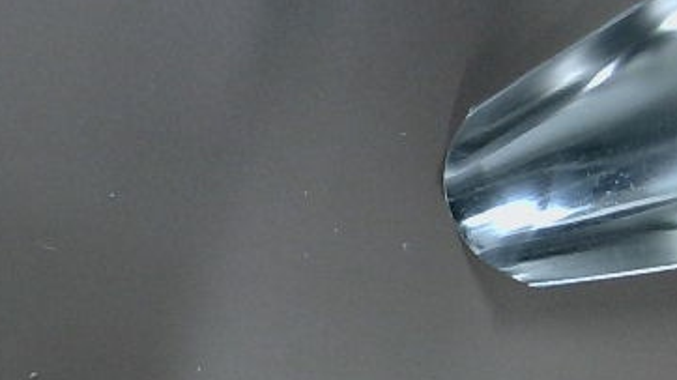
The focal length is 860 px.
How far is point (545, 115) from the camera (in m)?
0.311
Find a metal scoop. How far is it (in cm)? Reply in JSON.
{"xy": [648, 126], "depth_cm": 31.0}
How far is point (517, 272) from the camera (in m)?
0.324
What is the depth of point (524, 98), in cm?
31.2
